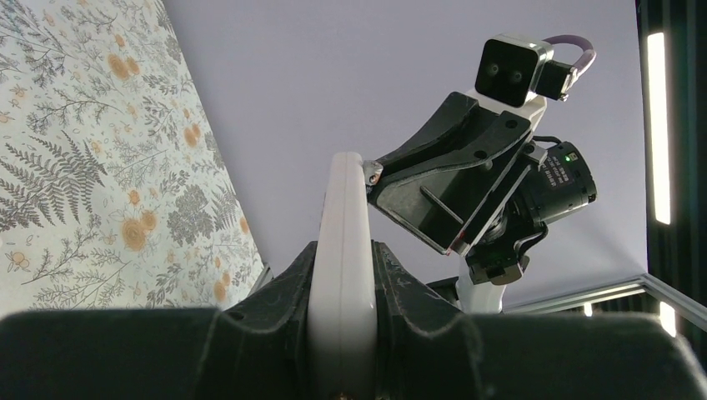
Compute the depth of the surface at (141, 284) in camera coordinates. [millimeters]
Around 472 millimeters.
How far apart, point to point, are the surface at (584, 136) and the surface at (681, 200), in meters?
It's about 2.028 meters.
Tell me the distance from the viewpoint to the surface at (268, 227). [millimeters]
That's 902 millimeters.
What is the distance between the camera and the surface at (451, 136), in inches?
It's about 9.4 inches away.
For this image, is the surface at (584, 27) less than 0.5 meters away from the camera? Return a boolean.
False
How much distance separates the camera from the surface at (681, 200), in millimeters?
It's 2182 millimeters away.
